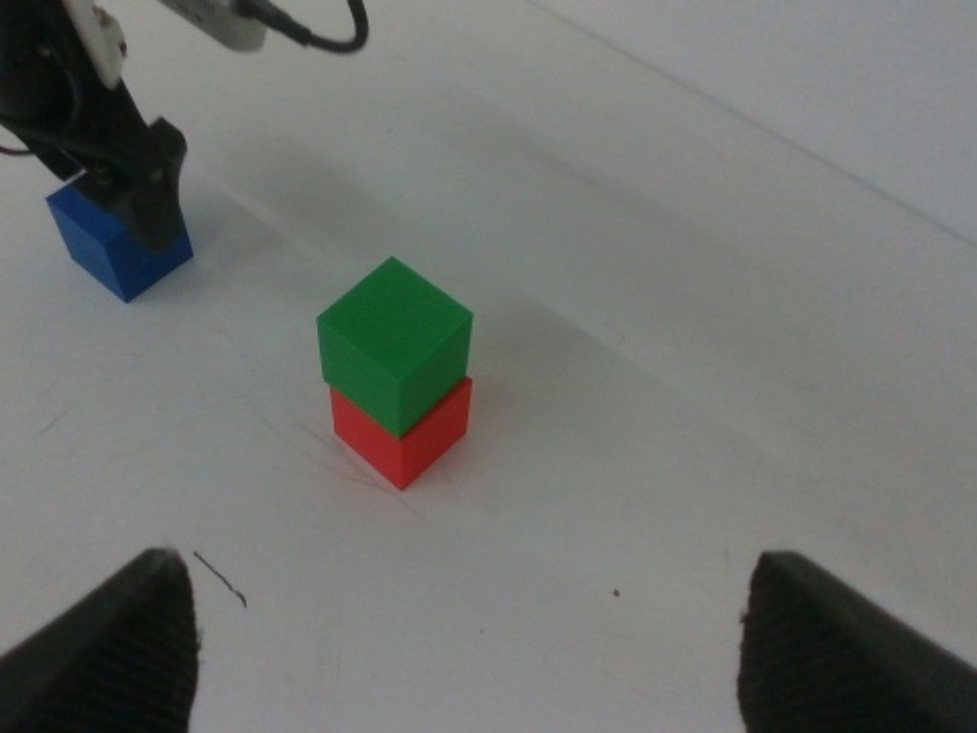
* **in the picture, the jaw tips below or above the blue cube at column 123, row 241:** Below.
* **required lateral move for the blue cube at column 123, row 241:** Left.
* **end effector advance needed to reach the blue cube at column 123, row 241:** 39.4 centimeters.
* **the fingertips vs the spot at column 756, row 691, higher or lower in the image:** Higher.
